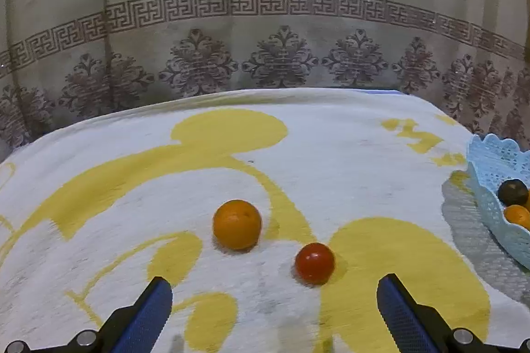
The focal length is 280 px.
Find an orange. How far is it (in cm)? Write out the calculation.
Position in the image: (237, 221)
Edge pixels: (237, 199), (237, 250)
Size in pixels = 250 - 199 = 51 px
Actual size ≈ 3.9 cm
Distance from the camera = focal length · actual size / size in pixels = 280 · 3.9 / 51 = 21.4 cm
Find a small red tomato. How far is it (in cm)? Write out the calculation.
Position in the image: (314, 261)
Edge pixels: (303, 280), (326, 246)
Size in pixels = √((326 - 303)² + (280 - 246)²) = 41 px
Actual size ≈ 2.9 cm
Distance from the camera = focal length · actual size / size in pixels = 280 · 2.9 / 41 = 19.8 cm
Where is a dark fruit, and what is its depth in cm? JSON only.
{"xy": [511, 192], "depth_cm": 24.3}
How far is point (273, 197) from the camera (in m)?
0.270
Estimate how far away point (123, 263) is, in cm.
20.6
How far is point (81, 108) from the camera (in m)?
0.426
